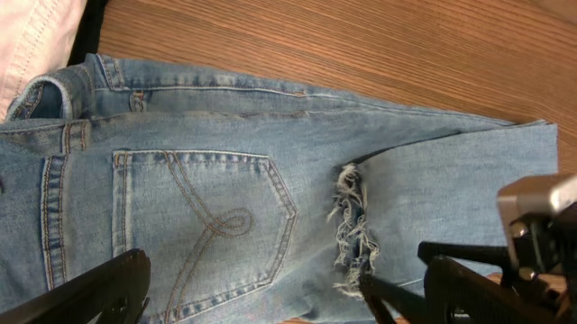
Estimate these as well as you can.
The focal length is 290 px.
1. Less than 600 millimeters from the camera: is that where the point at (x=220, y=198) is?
Yes
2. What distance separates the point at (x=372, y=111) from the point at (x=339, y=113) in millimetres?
About 44 millimeters
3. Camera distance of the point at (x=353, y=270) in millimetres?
About 285 millimeters
